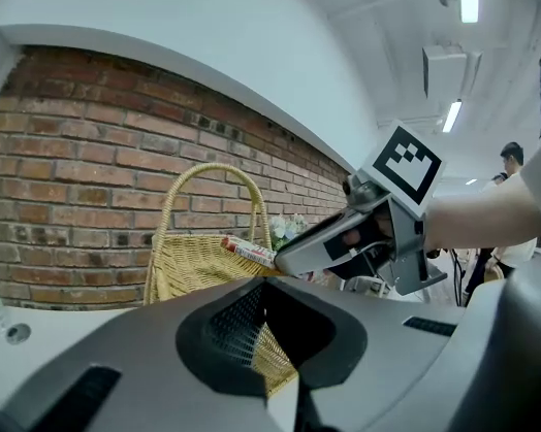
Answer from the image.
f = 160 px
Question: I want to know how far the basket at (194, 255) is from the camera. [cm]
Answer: About 25.2 cm.

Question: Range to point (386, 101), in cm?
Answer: The camera is 207.4 cm from point (386, 101).

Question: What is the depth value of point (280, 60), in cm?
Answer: Around 49.1 cm.

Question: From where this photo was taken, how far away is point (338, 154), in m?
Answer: Approximately 0.977 m.

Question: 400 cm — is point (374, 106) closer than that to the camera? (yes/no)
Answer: yes

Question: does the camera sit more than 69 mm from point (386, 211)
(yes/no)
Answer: yes

